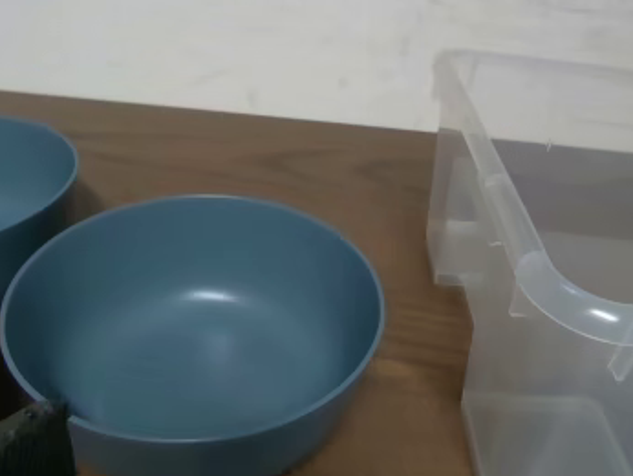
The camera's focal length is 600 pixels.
How far left/right must the TCP travel to sit in line with the blue bowl at <191, 319> in cm? Round it. Leave out the unit. Positive means right.
-9
Forward gap along the tool axis between gripper tips and the blue bowl at <191, 319> in cm? Round it. Leave out the unit.
21
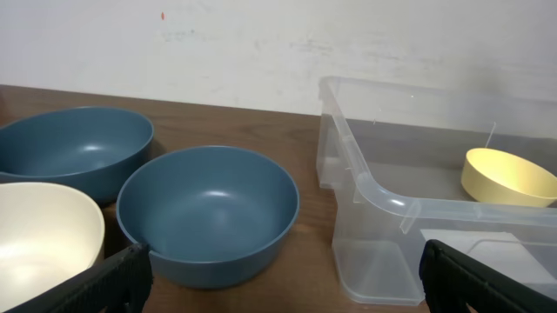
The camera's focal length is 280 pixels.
How far left/right must the TCP travel to sit in line with the blue bowl at <78, 148> in cm? Round it. Leave out the unit. Positive means right.
-29
Forward gap along the tool axis between gripper tips and the blue bowl at <78, 148> in cm? Round it. Leave out the unit.
29
